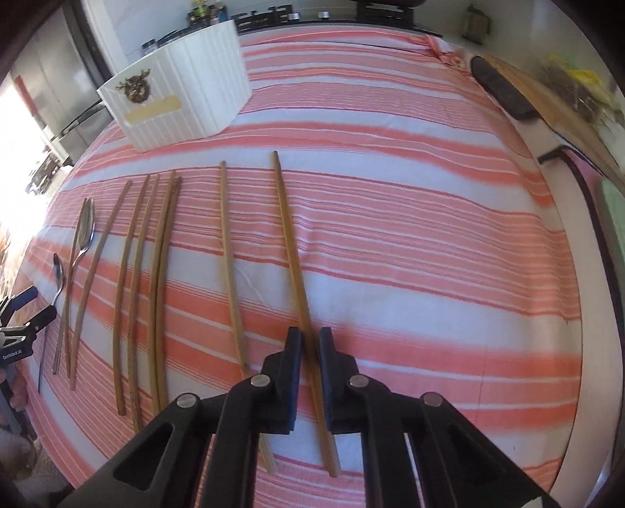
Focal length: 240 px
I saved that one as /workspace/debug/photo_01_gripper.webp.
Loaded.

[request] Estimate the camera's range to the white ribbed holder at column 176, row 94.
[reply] 178 mm
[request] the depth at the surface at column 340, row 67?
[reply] 274 mm
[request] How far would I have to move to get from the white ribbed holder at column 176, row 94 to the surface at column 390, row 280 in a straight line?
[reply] 276 mm
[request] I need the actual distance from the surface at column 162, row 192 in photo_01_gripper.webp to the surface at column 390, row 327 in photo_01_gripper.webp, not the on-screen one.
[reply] 222 mm
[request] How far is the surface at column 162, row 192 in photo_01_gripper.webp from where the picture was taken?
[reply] 191 mm
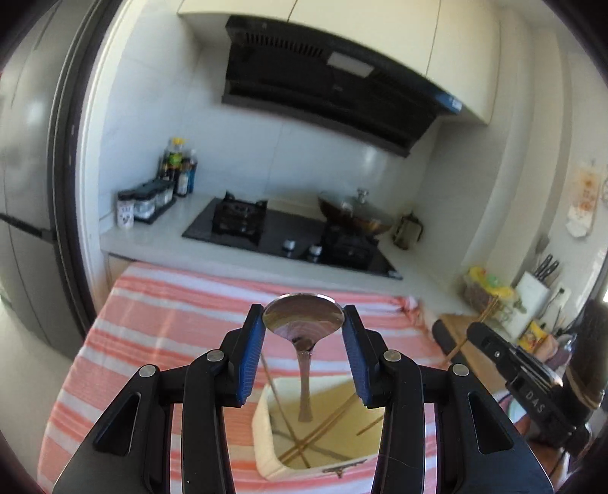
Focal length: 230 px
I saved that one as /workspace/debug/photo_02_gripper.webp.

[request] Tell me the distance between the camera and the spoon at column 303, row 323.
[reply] 111 mm
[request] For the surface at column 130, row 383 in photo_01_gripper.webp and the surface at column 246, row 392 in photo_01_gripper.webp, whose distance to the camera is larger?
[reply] the surface at column 130, row 383 in photo_01_gripper.webp
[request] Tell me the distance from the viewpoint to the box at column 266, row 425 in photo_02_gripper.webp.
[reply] 211 mm
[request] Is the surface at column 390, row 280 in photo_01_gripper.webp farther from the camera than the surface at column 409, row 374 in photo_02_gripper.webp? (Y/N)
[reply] Y
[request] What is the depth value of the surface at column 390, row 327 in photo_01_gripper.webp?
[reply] 122 mm
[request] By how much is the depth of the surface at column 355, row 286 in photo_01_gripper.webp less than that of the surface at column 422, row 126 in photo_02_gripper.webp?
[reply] 702 mm
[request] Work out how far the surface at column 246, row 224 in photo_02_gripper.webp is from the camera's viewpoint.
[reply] 801 mm
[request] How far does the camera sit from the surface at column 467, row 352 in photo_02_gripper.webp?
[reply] 473 mm
